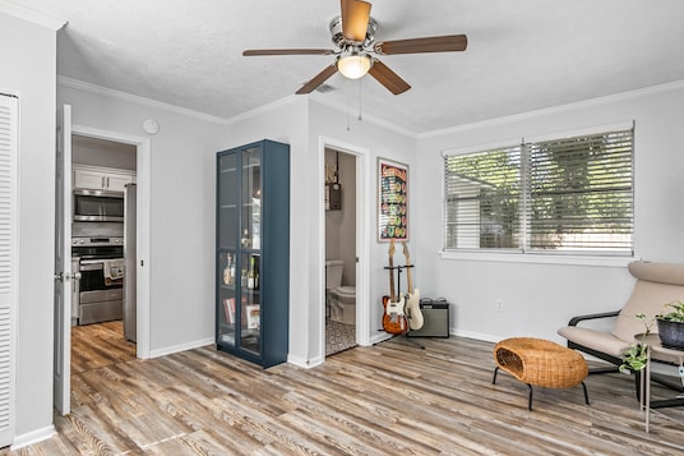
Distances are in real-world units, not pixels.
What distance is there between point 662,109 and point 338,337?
12.4 feet

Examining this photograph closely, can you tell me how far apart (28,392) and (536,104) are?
454 centimetres

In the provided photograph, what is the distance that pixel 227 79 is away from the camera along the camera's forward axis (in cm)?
333

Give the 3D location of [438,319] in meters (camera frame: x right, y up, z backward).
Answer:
(1.09, -1.04, -4.48)

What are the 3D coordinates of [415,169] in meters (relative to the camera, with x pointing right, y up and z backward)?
(0.91, 0.72, -5.02)

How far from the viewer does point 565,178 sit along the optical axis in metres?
3.98

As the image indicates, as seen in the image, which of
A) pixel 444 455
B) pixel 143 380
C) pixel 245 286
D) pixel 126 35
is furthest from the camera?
pixel 245 286

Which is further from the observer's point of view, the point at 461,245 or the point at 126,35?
the point at 461,245

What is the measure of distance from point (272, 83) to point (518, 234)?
2.92 m

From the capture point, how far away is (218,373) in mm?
3418

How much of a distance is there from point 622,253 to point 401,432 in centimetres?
272

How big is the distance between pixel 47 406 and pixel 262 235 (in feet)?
6.19

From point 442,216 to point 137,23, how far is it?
358 centimetres

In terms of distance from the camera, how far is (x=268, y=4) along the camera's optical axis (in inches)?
89.4

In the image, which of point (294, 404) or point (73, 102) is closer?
point (294, 404)

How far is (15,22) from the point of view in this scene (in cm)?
231

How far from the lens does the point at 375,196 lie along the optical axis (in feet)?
14.4

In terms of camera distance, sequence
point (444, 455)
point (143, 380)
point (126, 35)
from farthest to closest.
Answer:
point (143, 380), point (126, 35), point (444, 455)

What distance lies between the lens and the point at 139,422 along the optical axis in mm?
2537

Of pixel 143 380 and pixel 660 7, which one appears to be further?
pixel 143 380

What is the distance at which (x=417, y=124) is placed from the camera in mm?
4614

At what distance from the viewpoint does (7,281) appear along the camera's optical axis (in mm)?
2239

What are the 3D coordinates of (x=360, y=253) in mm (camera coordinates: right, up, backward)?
(198, -279, -4296)
